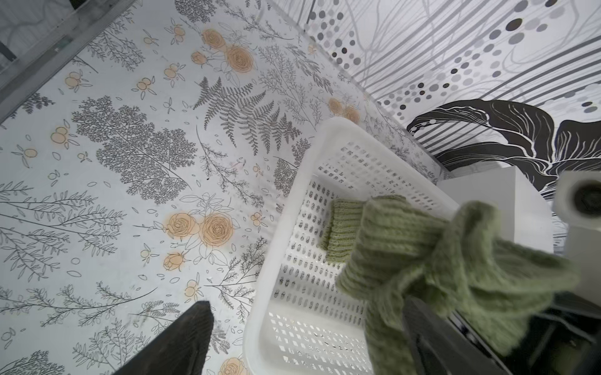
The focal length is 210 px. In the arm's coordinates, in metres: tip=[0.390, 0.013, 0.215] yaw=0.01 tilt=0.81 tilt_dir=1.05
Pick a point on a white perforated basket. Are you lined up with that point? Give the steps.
White perforated basket: at (303, 331)
Where the gripper would land if lowered straight down: (229, 260)
Error right in the picture ≈ 0.109 m
Error up in the picture ≈ -0.098 m
Picture right, in the arm's axes = (cos(yaw), sin(yaw)) = (cos(0.01), sin(0.01)) = (1.000, 0.010)
Picture up, in the arm's axes = (-sin(yaw), cos(yaw)) = (-0.010, 1.000)
Move = error right × picture right + error up × picture up = 0.109 × (1.000, 0.010) + (-0.098) × (-0.010, 1.000) = (0.110, -0.097) m
Goal = tip + move = (0.390, 0.013) + (0.110, -0.097) = (0.500, -0.084) m
Distance to move = √(0.110² + (-0.097)²) = 0.147 m
Lined up (within 0.02 m)? 0.147 ≥ 0.02, so no
